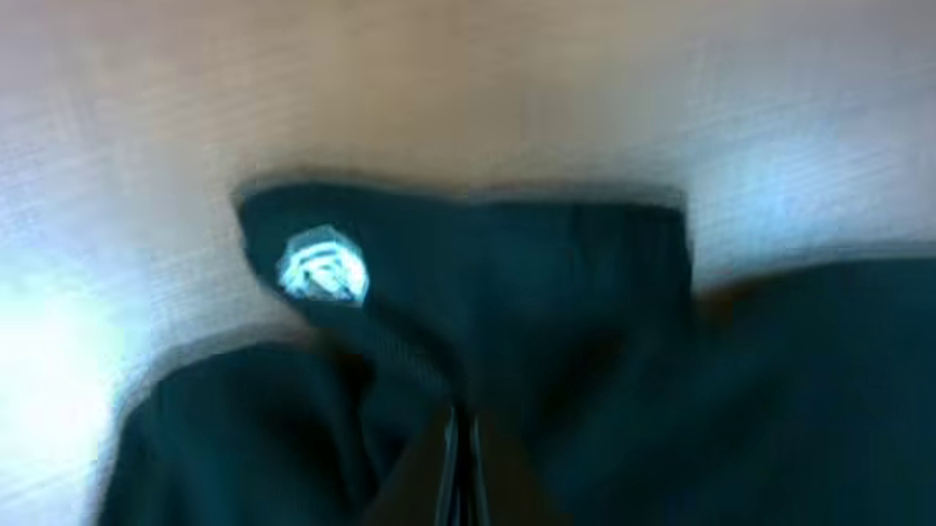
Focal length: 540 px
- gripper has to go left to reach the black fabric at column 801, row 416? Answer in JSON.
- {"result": false}
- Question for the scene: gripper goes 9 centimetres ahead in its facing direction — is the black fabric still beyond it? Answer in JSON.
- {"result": false}
